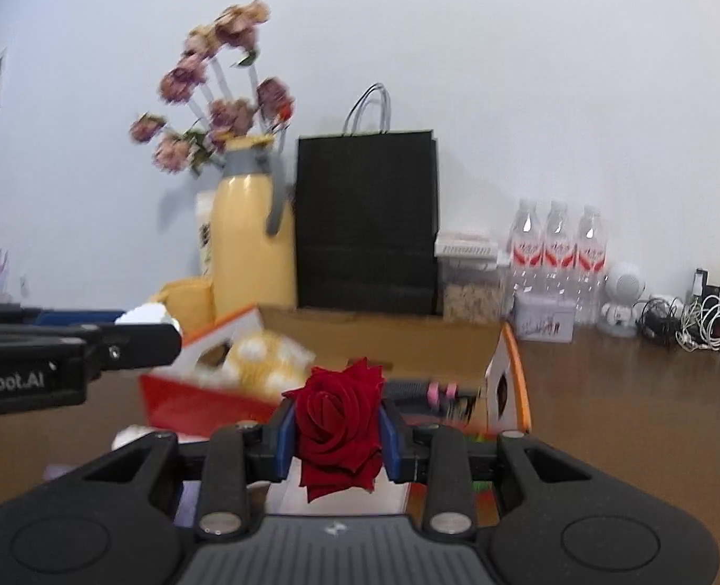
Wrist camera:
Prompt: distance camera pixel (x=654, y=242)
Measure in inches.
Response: It's 23.8 inches away.

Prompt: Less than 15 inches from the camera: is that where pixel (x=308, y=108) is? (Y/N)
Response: N

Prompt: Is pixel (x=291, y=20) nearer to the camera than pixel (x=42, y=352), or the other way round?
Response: I'd say pixel (x=42, y=352).

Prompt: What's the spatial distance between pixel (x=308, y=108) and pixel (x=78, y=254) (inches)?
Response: I get 35.3 inches.

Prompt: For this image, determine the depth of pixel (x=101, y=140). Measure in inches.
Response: The depth is 36.2 inches.

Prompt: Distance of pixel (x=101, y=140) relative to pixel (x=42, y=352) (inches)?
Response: Just about 46.7 inches.

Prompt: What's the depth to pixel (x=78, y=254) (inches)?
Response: Roughly 40.8 inches.

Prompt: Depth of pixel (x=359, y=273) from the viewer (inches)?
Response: Pixel (x=359, y=273) sits about 26.6 inches away.

